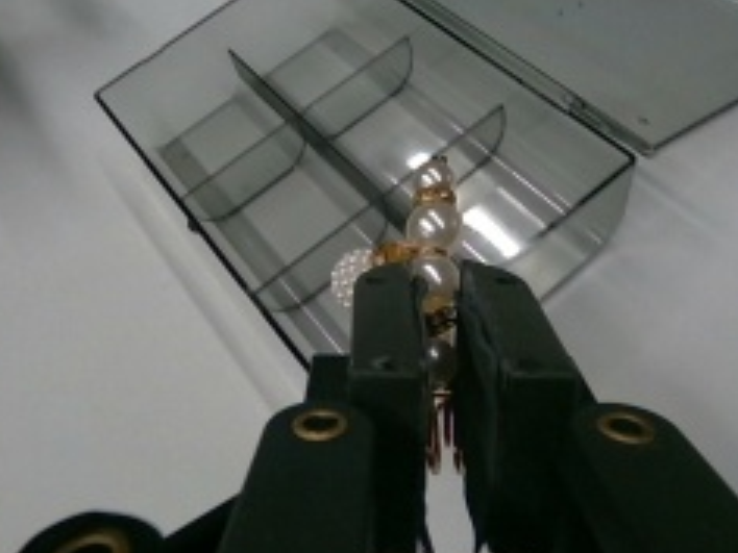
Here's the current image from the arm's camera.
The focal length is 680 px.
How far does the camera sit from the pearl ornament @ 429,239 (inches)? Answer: 3.7 inches
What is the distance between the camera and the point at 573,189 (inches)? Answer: 9.9 inches
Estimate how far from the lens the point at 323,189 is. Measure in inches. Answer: 11.5 inches
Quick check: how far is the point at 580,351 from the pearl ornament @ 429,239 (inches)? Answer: 6.2 inches
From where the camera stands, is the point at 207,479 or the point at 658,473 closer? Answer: The point at 658,473
